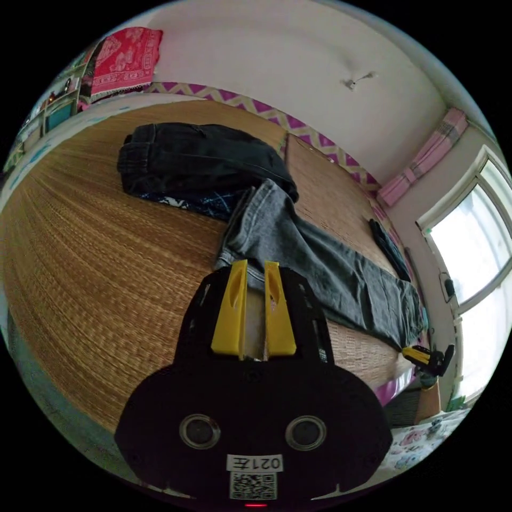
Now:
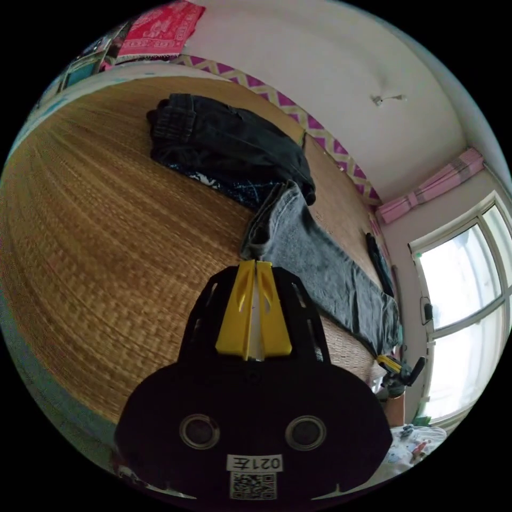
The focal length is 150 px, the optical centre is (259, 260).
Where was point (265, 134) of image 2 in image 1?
[224, 143]
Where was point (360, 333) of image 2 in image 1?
[375, 328]
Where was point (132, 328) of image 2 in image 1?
[117, 349]
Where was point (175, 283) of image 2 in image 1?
[150, 306]
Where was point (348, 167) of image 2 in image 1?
[338, 158]
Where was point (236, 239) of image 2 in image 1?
[208, 254]
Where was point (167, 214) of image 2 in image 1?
[141, 242]
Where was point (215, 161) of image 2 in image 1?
[178, 183]
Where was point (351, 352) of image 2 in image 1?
[368, 352]
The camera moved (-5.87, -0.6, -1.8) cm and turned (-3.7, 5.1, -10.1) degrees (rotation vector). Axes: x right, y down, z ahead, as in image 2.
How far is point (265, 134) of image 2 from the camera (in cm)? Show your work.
Same point in image 1: (224, 143)
Lens distortion: too large to triangulate
Estimated depth ≈ 24.1 cm
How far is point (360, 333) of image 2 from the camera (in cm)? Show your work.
Same point in image 1: (375, 328)
Lens distortion: too large to triangulate
Estimated depth ≈ 39.7 cm
